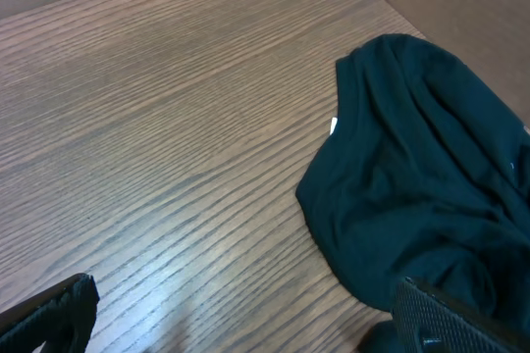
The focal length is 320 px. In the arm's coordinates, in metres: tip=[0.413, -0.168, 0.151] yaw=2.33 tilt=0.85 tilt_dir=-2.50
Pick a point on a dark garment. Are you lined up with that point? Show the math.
Dark garment: at (429, 194)
Going straight down, the gripper lands at: (218, 304)
Error right in the image: about 0.177 m
Error up in the image: about 0.087 m
Image right, in the arm's axes = (cos(yaw), sin(yaw)) = (cos(2.33), sin(2.33)) = (-0.688, 0.725)
Image up, in the arm's axes = (-sin(yaw), cos(yaw)) = (-0.725, -0.688)
Move = error right * image right + error up * image up = 0.177 * (-0.688, 0.725) + 0.087 * (-0.725, -0.688) = (-0.185, 0.068) m
Target = tip + move = (0.413, -0.168) + (-0.185, 0.068) = (0.228, -0.100) m
Length of the move = sqrt((-0.185)^2 + 0.068^2) = 0.197 m
Lined up (within 0.02 m)? 0.197 >= 0.02, so no
